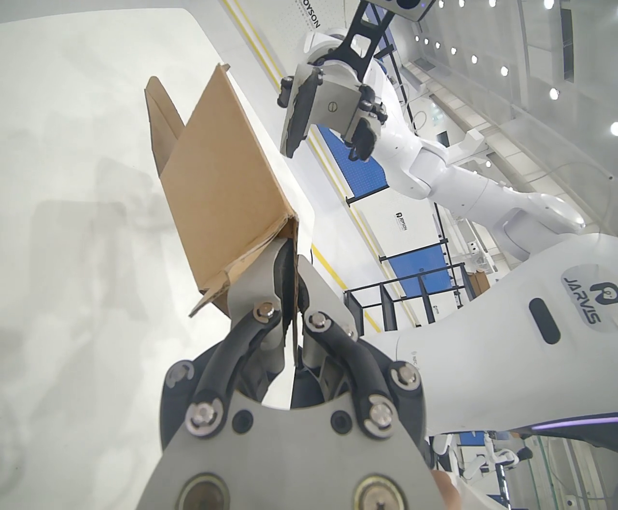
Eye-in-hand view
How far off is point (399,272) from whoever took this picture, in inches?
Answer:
159.8 in
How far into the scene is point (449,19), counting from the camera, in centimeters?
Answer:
420.6 cm
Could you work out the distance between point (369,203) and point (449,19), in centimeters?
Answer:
455.6 cm
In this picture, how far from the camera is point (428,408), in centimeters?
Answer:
43.0 cm
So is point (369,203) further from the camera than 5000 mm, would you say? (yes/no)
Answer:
no
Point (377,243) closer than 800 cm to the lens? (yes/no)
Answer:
yes
